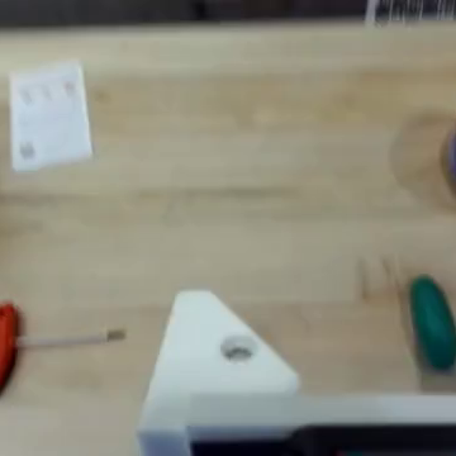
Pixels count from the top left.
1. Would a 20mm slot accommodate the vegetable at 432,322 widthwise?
No.
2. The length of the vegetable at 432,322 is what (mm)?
85mm.
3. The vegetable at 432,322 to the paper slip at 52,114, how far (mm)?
514mm.
